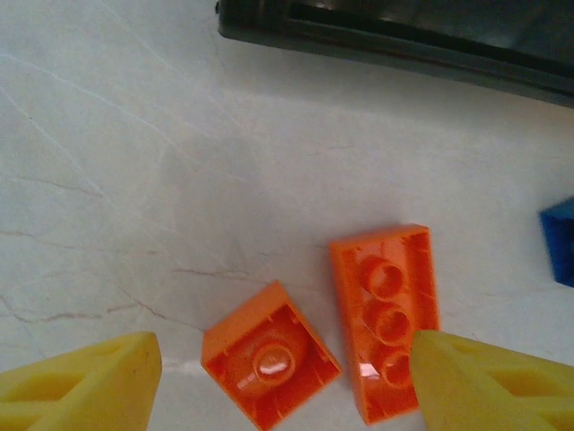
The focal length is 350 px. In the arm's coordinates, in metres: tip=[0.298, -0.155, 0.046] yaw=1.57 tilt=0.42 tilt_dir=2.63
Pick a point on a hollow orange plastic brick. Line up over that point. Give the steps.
Hollow orange plastic brick: at (383, 268)
Where the gripper would land: (272, 326)
Gap right in the picture ≈ 0.038 m
Gap up in the picture ≈ 0.015 m
Picture right, in the arm's axes = (cos(yaw), sin(yaw)) = (cos(1.57), sin(1.57)) = (0.001, 1.000)
Picture up, in the arm's axes = (-sin(yaw), cos(yaw)) = (-1.000, 0.001)
Move = gap right × picture right + gap up × picture up = 0.038 × (0.001, 1.000) + 0.015 × (-1.000, 0.001) = (-0.015, 0.038) m
New position = tip + move = (0.298, -0.155) + (-0.015, 0.038) = (0.283, -0.117) m
Length of the move = √((-0.015)² + 0.038²) = 0.041 m
Lined up before the move (within 0.02 m)? 0.041 ≥ 0.02, so no
